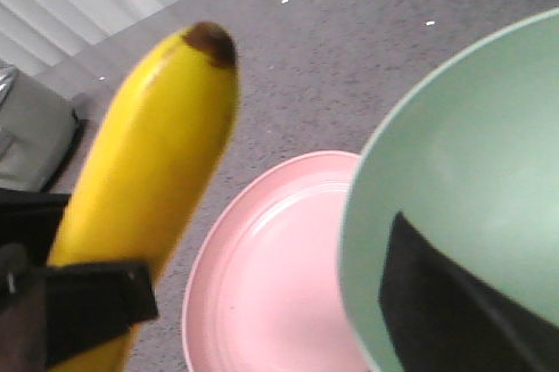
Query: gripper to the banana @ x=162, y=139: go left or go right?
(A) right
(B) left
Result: B
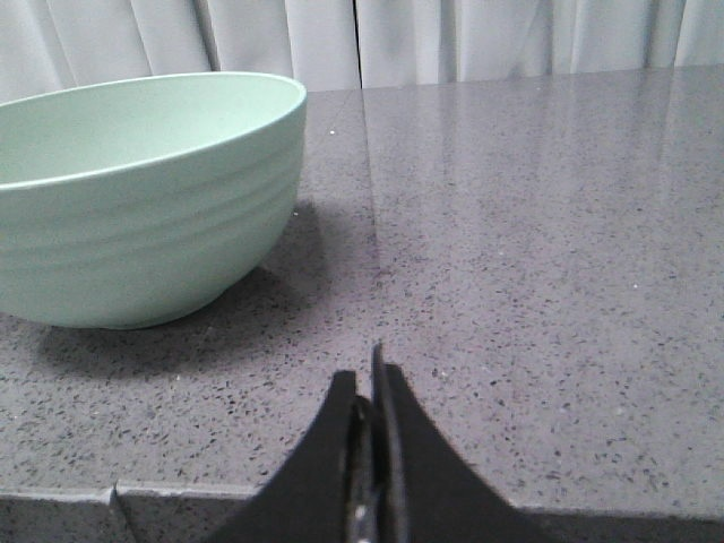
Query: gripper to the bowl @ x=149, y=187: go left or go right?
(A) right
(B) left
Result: B
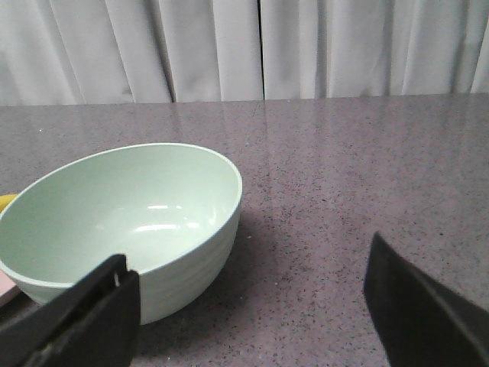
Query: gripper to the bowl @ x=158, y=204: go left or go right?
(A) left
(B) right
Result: A
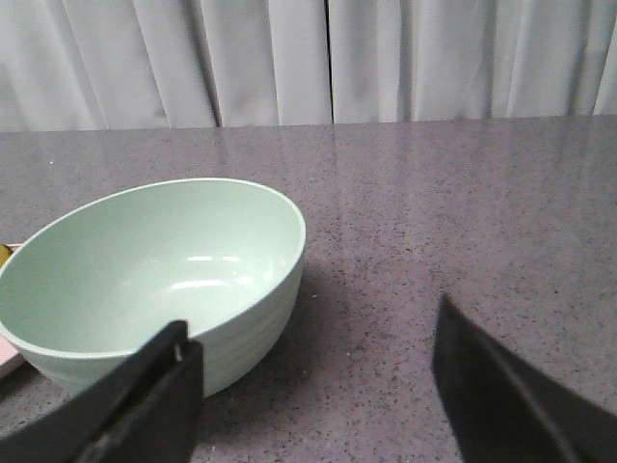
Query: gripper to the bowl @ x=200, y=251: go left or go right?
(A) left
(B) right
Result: A
